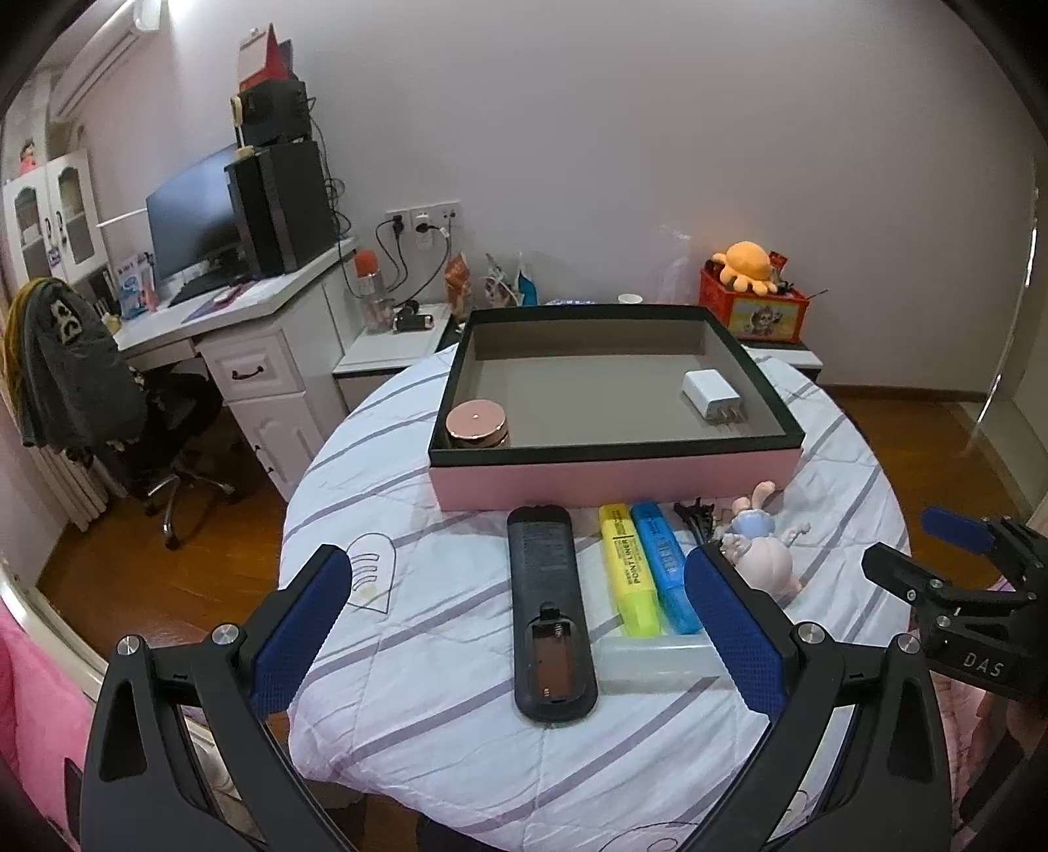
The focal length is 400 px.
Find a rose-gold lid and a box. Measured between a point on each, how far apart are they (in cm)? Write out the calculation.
Rose-gold lid: pixel (478, 421), depth ~ 28.7 cm
Box: pixel (602, 418), depth ~ 36.0 cm
Gap across the image ~ 10.5 cm
Depth gap = 36.0 - 28.7 = 7.3 cm
Total distance = sqrt(gap across the image**2 + depth gap**2) = sqrt(10.5**2 + 7.3**2) = 12.8 cm
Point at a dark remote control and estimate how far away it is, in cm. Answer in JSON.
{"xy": [555, 681], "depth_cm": 18.3}
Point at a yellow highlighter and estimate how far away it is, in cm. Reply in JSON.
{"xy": [631, 580], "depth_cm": 22.6}
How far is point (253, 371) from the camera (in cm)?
85.5
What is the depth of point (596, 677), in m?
0.189
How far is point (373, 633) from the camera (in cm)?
21.9
